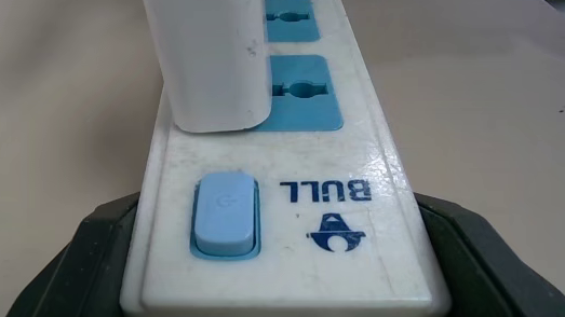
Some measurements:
Edge to edge, how wide is the blue rocker switch, in centimeters? Format: JSON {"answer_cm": 1.3}
Quick one: depth of the white charger, in centimeters? Format: JSON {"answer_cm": 8.0}
How far into the scene is the blue rocker switch, counting from the camera, in centimeters? Format: JSON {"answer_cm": 8.1}
